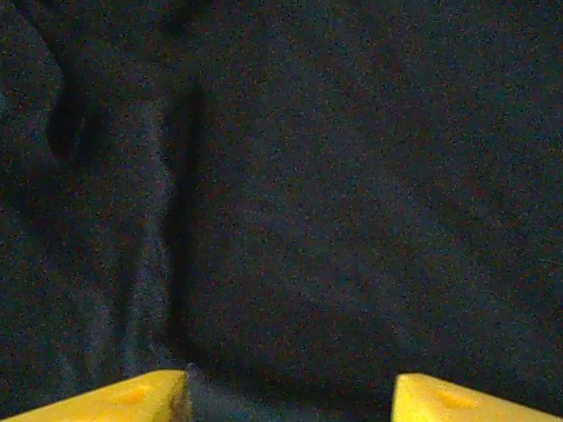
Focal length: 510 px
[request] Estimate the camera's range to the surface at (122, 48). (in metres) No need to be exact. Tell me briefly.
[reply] From the lens, the surface at (122, 48) is about 0.26 metres away.
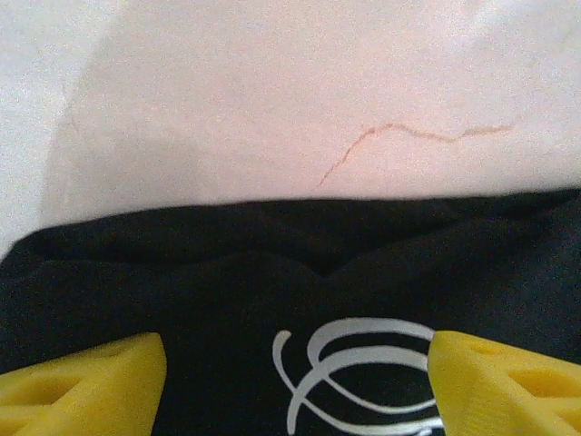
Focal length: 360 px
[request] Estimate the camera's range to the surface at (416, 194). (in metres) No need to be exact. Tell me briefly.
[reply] From the lens, the surface at (416, 194) is about 0.13 metres away.
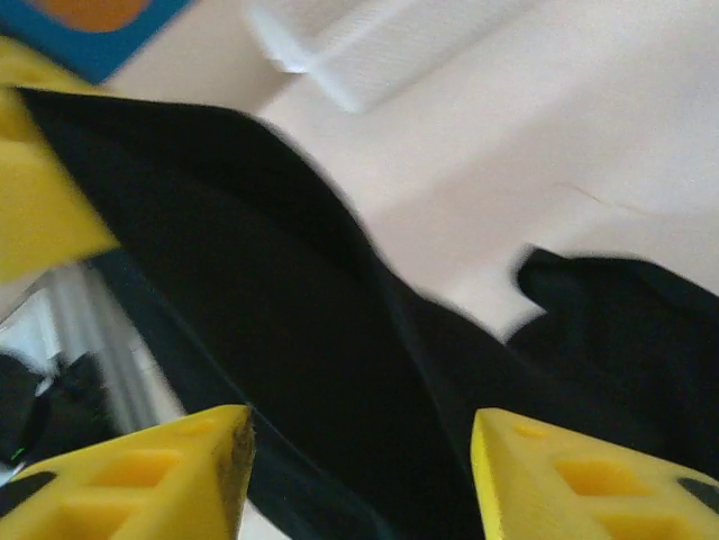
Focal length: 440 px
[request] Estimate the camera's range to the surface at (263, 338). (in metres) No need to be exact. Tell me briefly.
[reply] From the lens, the surface at (263, 338) is about 0.11 metres away.
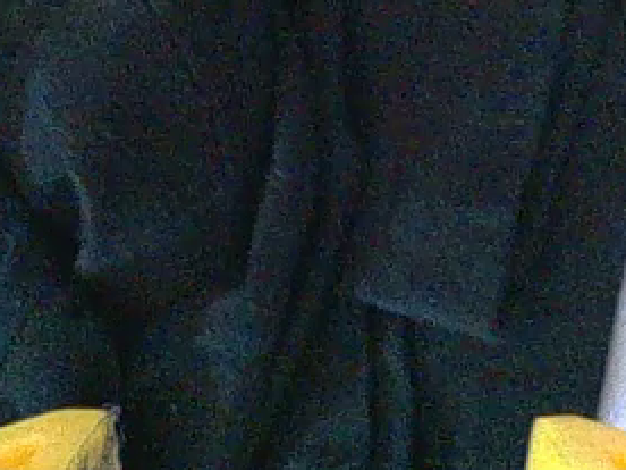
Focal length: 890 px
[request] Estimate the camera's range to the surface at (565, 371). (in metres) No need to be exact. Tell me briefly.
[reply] From the lens, the surface at (565, 371) is about 0.15 metres away.
